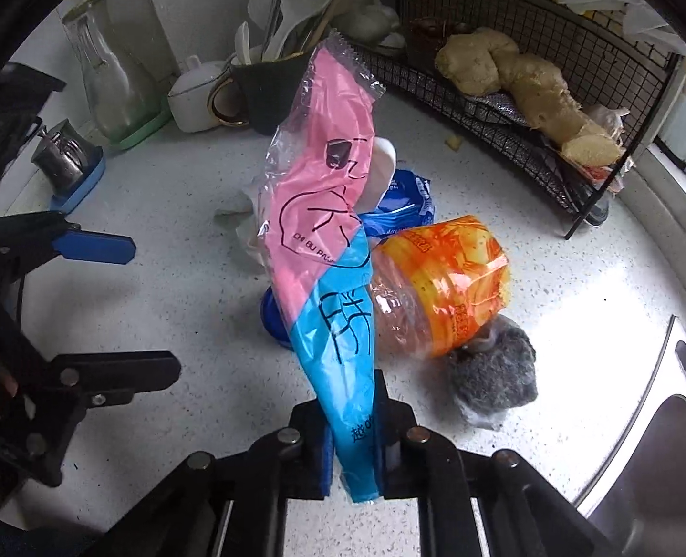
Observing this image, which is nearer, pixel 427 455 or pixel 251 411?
pixel 427 455

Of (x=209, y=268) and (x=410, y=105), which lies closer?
(x=209, y=268)

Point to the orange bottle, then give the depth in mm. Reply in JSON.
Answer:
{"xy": [440, 284], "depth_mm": 112}

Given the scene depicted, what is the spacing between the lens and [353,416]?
0.09 m

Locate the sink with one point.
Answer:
[673, 437]

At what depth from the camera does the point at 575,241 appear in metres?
0.18

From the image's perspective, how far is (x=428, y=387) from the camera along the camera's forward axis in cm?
14.8

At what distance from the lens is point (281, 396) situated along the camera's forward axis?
0.502 feet

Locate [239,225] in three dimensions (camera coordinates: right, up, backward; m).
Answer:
(-0.078, 0.041, -0.206)

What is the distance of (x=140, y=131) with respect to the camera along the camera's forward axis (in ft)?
0.96

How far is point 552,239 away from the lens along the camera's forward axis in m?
0.18

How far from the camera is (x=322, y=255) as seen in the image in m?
0.10

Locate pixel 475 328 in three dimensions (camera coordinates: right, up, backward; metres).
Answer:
(0.062, -0.022, -0.122)

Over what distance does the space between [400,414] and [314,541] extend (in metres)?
0.11

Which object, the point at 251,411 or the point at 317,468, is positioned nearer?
the point at 317,468

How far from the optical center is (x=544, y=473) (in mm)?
114

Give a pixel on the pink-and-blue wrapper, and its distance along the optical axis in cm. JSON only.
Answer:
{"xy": [323, 236], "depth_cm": 9.9}

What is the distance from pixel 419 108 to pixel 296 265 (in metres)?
0.26

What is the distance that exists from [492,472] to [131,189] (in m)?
0.39

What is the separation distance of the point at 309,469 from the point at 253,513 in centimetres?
2.4
